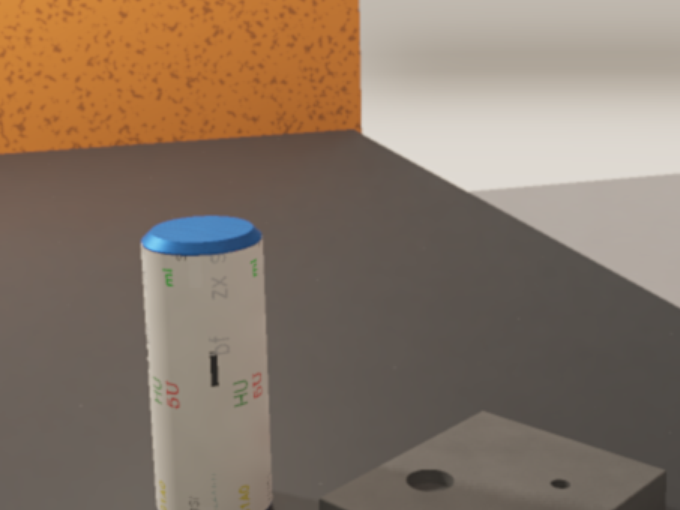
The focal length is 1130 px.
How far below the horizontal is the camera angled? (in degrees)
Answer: 16
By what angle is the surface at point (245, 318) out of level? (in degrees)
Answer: 90
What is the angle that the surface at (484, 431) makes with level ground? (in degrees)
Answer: 0
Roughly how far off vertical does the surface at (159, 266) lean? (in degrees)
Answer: 0
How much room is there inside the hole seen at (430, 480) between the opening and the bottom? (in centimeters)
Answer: 0.7
